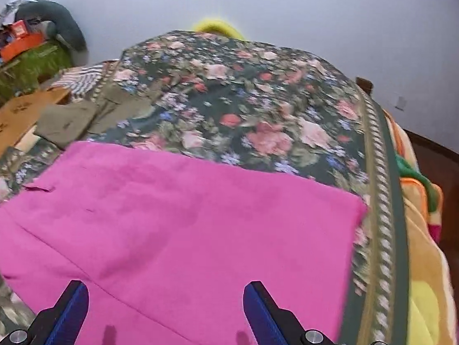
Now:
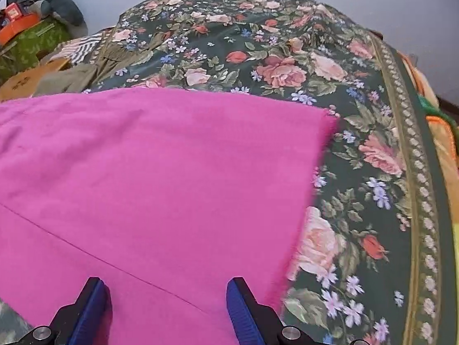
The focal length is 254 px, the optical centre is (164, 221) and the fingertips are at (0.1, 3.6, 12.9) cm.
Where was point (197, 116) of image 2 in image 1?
[192, 185]
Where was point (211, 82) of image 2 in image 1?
[205, 146]
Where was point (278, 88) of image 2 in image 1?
[265, 156]
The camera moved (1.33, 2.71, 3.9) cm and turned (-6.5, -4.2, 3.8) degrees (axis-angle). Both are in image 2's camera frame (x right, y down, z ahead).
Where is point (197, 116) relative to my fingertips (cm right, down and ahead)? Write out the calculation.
Same point in image 1: (192, 185)
Lens distortion: too large to triangulate
Depth by eye ≈ 19.8 cm
Right of the camera ≈ 2.8 cm
Down from the camera ≈ -8.8 cm
From the fingertips = (right, down, depth) − fingertips = (2.8, -8.8, 19.8) − (0.1, 3.6, 12.9) = (2.7, -12.4, 6.9) cm
Between the fingers? no
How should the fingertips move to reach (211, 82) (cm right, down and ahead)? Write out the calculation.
Same point in image 1: (205, 146)
Lens distortion: too large to triangulate
Depth by eye ≈ 26.8 cm
Right of the camera ≈ 5.6 cm
Down from the camera ≈ -16.7 cm
From the fingertips = (right, down, depth) − fingertips = (5.6, -16.7, 26.8) − (0.1, 3.6, 12.9) = (5.5, -20.3, 13.9) cm
Between the fingers? no
